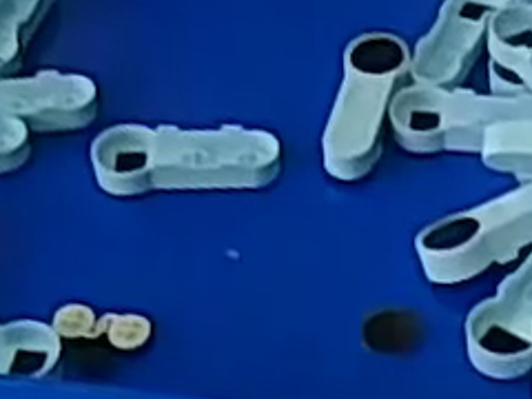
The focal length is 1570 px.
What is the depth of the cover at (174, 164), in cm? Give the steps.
Edges: (91, 160), (280, 160)
Actual span: about 5.3 cm
Span in pixels = 280 - 91 = 189 px
Depth = focal length * actual span / span in pixels = 1570 * 5.3 / 189 = 44.0 cm
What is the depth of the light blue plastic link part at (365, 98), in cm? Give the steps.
Edges: (384, 32), (341, 181)
Actual span: about 4.5 cm
Span in pixels = sqrt((384 - 341)^2 + (181 - 32)^2) = 155 px
Depth = focal length * actual span / span in pixels = 1570 * 4.5 / 155 = 45.6 cm
